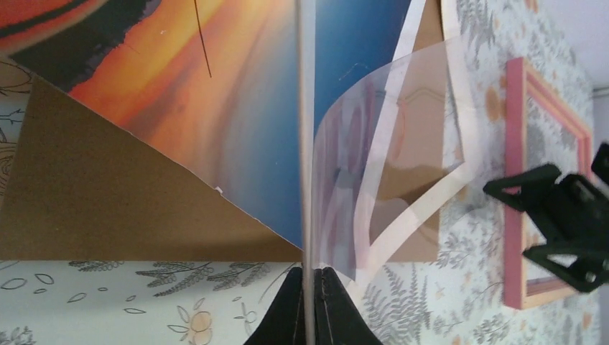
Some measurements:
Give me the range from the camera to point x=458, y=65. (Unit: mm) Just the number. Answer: 339
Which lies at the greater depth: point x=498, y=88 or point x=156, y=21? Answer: point x=498, y=88
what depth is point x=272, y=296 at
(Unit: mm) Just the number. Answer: 184
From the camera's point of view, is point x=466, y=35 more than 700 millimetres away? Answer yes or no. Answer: No
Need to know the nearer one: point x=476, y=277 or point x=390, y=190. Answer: point x=390, y=190
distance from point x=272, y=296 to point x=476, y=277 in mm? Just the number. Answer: 276
